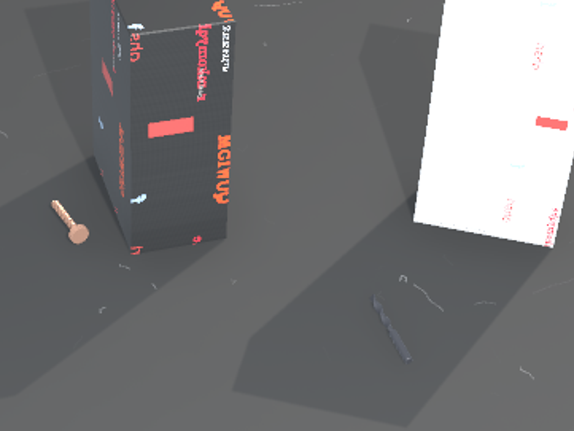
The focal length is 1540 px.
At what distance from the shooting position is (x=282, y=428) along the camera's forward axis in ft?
2.761

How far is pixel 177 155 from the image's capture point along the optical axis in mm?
902

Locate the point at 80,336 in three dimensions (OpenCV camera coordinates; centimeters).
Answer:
(-11.9, 7.0, 88.6)

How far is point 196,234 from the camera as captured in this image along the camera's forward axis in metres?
0.947

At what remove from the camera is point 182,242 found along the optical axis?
3.108ft

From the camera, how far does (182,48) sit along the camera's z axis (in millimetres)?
853

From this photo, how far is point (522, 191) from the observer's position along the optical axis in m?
0.947

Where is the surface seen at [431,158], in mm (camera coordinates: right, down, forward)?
(89, -35, 946)

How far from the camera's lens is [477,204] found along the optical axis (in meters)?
0.961

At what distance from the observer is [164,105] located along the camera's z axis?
34.45 inches

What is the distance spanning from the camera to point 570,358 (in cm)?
89.6

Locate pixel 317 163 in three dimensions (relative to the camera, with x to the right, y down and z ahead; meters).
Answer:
(0.020, -0.035, 1.022)
